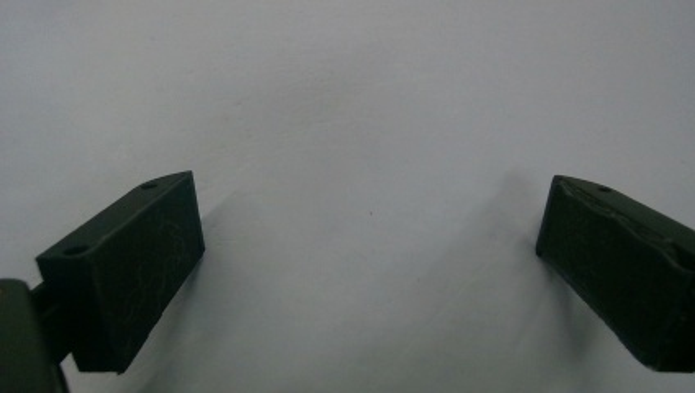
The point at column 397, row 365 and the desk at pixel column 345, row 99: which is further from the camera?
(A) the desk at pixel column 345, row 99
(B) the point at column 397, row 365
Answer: A
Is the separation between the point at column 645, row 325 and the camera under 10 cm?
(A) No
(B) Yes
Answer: B
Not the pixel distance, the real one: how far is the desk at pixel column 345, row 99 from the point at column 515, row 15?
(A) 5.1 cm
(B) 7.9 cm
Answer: B
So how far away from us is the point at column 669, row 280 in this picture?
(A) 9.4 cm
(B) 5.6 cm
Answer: B
